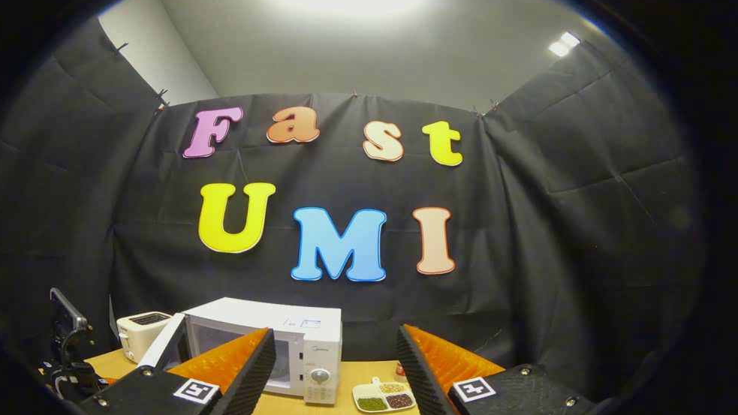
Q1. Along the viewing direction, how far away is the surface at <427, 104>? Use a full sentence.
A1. Judging by eye, the surface at <427, 104> is 1.158 m from the camera.

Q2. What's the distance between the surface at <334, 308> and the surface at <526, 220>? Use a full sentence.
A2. From the surface at <334, 308> to the surface at <526, 220> it is 0.851 m.

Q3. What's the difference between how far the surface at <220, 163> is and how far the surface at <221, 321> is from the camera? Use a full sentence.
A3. Relative to the camera, the surface at <220, 163> is deeper than the surface at <221, 321> by 0.437 m.

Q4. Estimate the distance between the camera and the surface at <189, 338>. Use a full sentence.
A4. From the lens, the surface at <189, 338> is about 0.384 m away.

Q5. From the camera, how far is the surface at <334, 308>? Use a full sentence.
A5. The surface at <334, 308> lies at roughly 0.803 m from the camera.

